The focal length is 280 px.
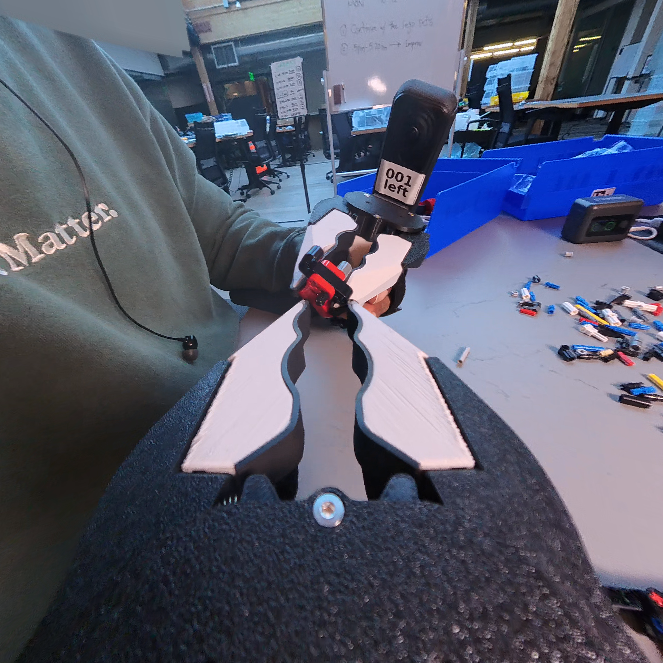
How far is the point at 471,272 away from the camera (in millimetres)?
411

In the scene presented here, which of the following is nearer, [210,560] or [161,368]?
[210,560]

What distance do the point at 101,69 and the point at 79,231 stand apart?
0.519ft

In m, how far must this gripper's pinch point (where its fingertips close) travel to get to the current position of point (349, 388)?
0.129

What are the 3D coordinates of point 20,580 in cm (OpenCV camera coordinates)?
(-16.3, 13.1, 14.6)

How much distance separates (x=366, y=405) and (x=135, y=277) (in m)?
0.221

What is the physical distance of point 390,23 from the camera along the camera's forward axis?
178.8 centimetres

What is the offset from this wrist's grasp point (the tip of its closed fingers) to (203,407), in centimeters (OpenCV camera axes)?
(-3.5, 3.5, -7.6)

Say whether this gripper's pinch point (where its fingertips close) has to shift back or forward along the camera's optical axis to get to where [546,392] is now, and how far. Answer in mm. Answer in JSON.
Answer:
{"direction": "forward", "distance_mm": 81}

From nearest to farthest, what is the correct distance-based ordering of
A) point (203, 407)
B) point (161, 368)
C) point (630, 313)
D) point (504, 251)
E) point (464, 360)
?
point (203, 407) → point (161, 368) → point (464, 360) → point (630, 313) → point (504, 251)

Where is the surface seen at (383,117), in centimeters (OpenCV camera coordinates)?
(47.3, -193.3, 251.7)

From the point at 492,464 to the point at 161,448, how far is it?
0.253 feet

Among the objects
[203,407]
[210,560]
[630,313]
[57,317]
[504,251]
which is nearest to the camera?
[210,560]

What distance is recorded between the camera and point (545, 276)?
37.8 cm

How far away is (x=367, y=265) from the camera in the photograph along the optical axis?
17.2cm

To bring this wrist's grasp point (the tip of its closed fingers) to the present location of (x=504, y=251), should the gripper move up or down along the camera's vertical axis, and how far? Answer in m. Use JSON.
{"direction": "up", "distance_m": 0.115}

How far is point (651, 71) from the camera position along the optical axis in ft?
13.090

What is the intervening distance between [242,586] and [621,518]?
0.227 metres

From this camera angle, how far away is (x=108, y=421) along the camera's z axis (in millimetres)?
170

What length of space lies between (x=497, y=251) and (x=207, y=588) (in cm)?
53.0

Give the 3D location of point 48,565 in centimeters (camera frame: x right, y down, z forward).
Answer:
(-15.5, 12.8, 15.2)

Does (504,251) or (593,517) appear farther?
(504,251)

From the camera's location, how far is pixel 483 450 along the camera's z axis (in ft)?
0.218

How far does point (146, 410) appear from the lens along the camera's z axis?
0.188 metres

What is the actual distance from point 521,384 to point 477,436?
217 millimetres

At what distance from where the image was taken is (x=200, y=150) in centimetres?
299.1

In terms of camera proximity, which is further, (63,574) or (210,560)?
(63,574)
